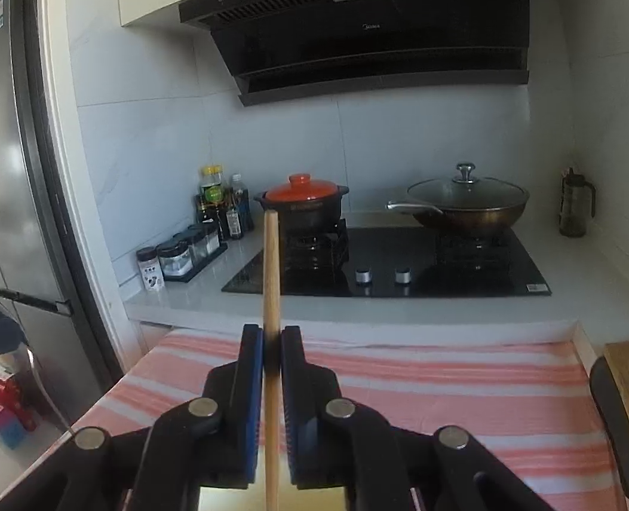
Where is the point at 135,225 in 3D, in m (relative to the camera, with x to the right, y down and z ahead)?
(-0.467, -0.076, 0.881)

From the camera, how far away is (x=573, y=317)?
0.563 metres

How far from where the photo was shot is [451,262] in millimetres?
831

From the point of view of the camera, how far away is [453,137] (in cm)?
102.6

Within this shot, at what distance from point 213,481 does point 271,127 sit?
47.01 inches

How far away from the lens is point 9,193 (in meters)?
0.758

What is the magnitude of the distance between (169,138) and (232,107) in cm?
26.7

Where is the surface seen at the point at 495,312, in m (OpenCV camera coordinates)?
(0.346, 0.110, 0.632)

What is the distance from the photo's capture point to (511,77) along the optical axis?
83.5cm

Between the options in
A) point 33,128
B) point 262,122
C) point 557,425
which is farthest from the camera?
point 262,122

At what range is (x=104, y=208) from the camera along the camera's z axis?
2.527ft

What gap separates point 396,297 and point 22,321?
1.247m

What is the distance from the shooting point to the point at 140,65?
85.0 cm

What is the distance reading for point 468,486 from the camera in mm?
60

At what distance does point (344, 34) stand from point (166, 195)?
0.684m

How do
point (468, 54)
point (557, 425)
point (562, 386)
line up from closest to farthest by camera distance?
point (557, 425)
point (562, 386)
point (468, 54)

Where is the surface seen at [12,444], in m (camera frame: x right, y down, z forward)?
(-1.386, 0.945, 1.120)

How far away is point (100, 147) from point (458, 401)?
36.00 inches

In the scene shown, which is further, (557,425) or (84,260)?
(84,260)

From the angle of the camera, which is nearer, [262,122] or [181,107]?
[181,107]

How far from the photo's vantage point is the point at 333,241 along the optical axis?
3.100 ft

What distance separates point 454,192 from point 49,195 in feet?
3.063

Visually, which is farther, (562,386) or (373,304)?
(373,304)
